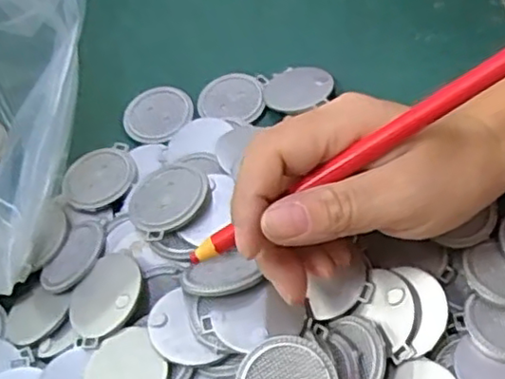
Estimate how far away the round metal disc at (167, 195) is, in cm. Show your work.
Opposite edges: (126, 200), (208, 200)
True size ≈ 4.0 cm
Apparent size = 208 - 126 = 82 px
Focal length ≈ 630 px
Depth = focal length · true size / apparent size = 630 · 4.0 / 82 = 30.7 cm
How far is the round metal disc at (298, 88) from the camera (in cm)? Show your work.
Opposite edges: (264, 99), (333, 78)
True size ≈ 4.3 cm
Apparent size = √((333 - 264)² + (99 - 78)²) = 72 px
Depth = focal length · true size / apparent size = 630 · 4.3 / 72 = 37.6 cm
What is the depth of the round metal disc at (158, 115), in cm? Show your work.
Opposite edges: (122, 115), (193, 115)
True size ≈ 4.2 cm
Apparent size = 193 - 122 = 71 px
Depth = focal length · true size / apparent size = 630 · 4.2 / 71 = 37.3 cm
